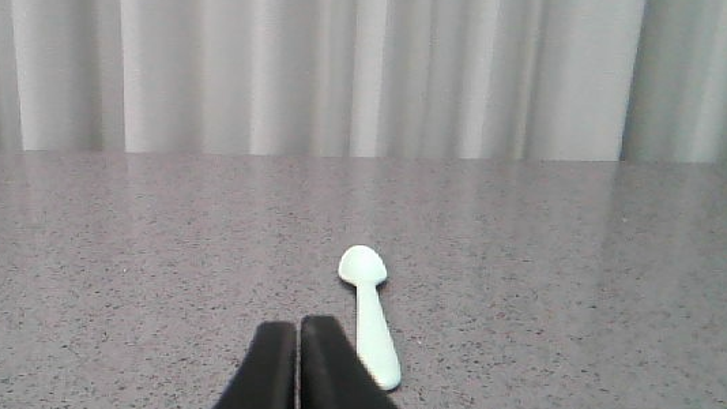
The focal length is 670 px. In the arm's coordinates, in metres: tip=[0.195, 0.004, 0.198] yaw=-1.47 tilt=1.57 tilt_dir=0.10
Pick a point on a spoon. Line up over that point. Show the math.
Spoon: pixel (361, 269)
Where the gripper would land: below the image
Gap right in the image ≈ 0.059 m
Gap up in the image ≈ 0.301 m
Image right, in the arm's axes = (cos(yaw), sin(yaw)) = (cos(-1.47), sin(-1.47)) = (0.101, -0.995)
Image up, in the arm's axes = (-sin(yaw), cos(yaw)) = (0.995, 0.101)
Move = gap right × image right + gap up × image up = 0.059 × (0.101, -0.995) + 0.301 × (0.995, 0.101) = (0.305, -0.028) m
New position = tip + move = (0.195, 0.004) + (0.305, -0.028) = (0.500, -0.024) m
Length of the move = √(0.305² + (-0.028)²) = 0.306 m
Lined up before the move (within 0.02 m)? 0.306 ≥ 0.02, so no
